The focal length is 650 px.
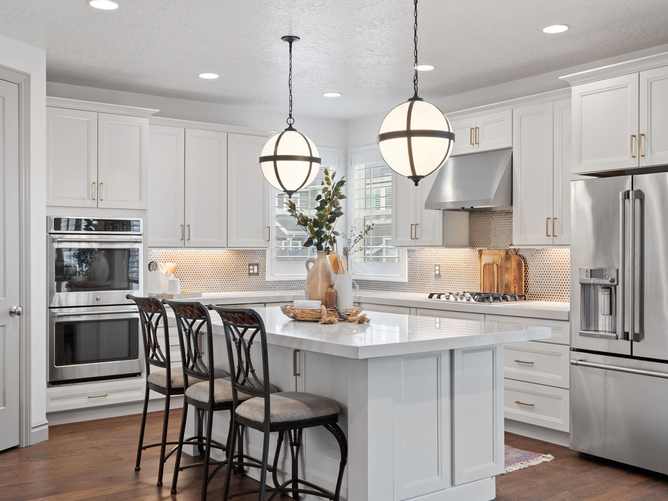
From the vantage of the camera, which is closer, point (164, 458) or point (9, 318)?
point (164, 458)

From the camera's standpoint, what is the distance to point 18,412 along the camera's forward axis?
14.1 ft

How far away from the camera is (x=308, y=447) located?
3.21 meters

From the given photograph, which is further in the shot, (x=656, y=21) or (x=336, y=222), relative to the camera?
(x=336, y=222)

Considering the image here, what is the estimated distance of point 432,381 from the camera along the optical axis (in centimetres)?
298

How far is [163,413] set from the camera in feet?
17.4

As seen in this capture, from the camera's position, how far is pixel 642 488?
348cm

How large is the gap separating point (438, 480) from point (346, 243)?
410 cm

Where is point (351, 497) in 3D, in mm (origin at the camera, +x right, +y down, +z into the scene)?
(77, 1081, 2835)

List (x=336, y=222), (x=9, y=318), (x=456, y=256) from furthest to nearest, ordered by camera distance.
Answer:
(x=336, y=222), (x=456, y=256), (x=9, y=318)

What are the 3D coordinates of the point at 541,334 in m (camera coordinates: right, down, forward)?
(0.98, 0.40, 3.03)

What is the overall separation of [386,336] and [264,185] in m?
3.47

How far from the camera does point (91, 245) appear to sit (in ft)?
16.4

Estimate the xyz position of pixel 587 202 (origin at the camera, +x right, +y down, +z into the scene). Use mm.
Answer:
(1564, -296, 3959)

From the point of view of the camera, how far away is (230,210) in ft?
19.4

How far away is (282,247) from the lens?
655 centimetres

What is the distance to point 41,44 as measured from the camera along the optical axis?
435 cm

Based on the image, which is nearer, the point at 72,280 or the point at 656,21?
the point at 656,21

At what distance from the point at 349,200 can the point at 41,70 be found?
131 inches

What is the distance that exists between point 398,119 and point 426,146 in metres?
0.17

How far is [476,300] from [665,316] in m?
1.55

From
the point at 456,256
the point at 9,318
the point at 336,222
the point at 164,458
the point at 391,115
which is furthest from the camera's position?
the point at 336,222

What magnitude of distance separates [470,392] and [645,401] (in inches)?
50.5
